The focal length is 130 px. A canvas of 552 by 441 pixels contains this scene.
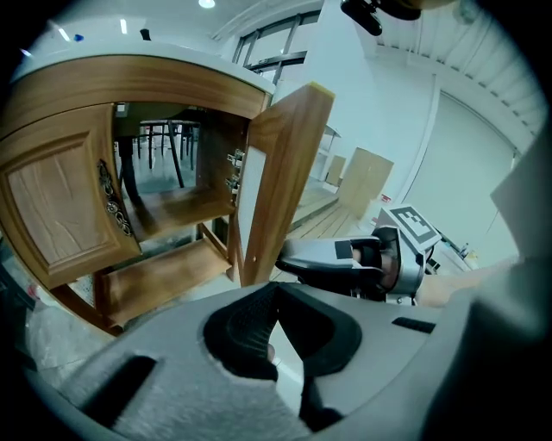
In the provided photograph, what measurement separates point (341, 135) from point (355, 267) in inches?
92.09

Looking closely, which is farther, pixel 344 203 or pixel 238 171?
pixel 344 203

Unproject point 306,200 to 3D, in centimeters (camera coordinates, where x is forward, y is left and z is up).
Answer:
(129.7, -31.4, 18.3)

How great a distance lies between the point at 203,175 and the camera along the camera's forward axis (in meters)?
0.491

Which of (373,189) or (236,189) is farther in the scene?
(373,189)

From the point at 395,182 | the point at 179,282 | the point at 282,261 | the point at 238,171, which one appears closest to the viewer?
the point at 282,261

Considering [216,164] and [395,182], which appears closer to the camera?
[216,164]

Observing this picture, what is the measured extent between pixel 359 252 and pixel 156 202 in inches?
19.65

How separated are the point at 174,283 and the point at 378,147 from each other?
2.507 m

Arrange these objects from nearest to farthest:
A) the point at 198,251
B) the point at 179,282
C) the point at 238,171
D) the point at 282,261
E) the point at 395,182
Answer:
the point at 282,261
the point at 238,171
the point at 179,282
the point at 198,251
the point at 395,182

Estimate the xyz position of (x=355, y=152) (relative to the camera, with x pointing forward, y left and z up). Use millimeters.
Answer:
(1681, -1221, 1013)

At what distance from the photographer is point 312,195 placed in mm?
1516

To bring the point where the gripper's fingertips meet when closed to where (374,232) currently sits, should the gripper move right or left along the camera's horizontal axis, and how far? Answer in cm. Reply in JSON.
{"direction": "right", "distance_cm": 9.6}

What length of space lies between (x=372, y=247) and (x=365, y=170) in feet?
6.967

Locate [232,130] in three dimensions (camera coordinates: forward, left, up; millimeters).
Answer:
(302, 116, 236)

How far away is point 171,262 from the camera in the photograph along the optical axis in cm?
44.3

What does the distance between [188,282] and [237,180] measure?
1.389 ft

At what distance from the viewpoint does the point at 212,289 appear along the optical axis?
20.96 inches

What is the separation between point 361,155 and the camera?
164.0 centimetres

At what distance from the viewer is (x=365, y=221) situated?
147.0 cm

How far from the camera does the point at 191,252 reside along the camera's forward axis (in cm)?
51.8

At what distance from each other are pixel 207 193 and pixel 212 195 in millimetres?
29

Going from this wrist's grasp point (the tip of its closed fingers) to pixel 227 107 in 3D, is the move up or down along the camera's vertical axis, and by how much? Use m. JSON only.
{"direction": "up", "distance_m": 0.267}

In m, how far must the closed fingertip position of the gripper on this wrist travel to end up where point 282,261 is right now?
0.021

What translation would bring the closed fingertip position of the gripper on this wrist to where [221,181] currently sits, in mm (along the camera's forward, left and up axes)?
(286, 184, 173)

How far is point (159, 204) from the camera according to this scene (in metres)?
0.314

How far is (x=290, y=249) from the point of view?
0.421 ft
